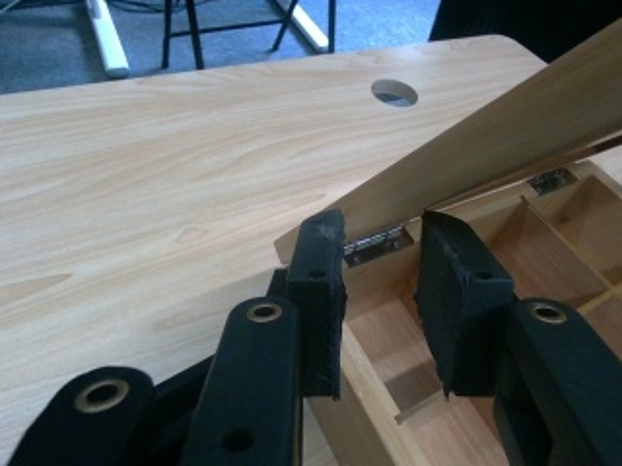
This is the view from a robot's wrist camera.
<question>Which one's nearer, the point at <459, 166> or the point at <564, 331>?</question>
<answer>The point at <564, 331></answer>
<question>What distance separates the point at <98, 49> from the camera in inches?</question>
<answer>~59.1 in</answer>
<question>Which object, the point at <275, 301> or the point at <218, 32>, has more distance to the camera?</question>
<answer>The point at <218, 32></answer>
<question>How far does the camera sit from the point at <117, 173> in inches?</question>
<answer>~12.6 in</answer>
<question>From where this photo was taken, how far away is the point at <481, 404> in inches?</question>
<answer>~9.0 in</answer>
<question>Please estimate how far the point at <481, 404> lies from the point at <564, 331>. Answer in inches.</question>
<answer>~7.6 in</answer>
